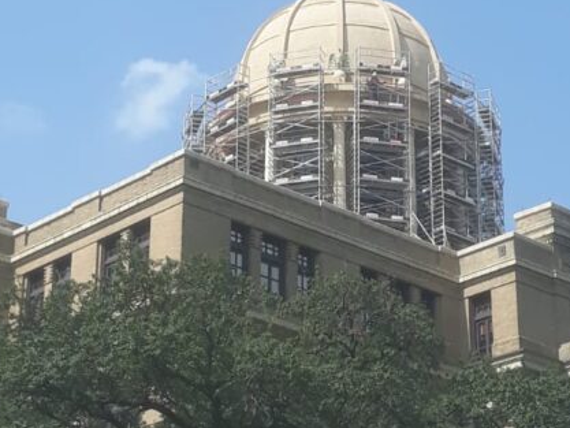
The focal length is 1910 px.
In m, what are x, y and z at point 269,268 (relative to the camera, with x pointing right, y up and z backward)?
(-0.47, -1.72, -60.07)

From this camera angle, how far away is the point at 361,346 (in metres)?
46.7

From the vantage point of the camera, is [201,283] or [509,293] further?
[509,293]

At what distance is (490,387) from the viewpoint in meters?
46.0

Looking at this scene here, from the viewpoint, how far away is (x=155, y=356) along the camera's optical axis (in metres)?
42.9

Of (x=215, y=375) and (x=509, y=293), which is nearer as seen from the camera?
(x=215, y=375)

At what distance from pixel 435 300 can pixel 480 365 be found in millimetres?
16274

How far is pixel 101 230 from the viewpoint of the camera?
2352 inches

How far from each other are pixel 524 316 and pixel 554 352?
1.50m

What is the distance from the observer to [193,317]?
145ft

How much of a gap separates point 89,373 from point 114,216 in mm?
16233

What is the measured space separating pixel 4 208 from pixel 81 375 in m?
24.8

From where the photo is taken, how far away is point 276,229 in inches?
2365

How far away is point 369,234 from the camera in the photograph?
62919 millimetres

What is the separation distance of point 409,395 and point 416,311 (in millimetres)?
3072

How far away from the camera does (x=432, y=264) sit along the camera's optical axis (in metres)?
64.2

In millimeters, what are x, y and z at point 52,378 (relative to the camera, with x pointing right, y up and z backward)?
(-5258, -3712, -43146)

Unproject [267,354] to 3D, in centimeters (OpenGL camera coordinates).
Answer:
(-40, -319, -4333)

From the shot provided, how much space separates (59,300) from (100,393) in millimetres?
3163

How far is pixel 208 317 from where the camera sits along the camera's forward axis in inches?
1748

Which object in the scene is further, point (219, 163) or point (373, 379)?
point (219, 163)
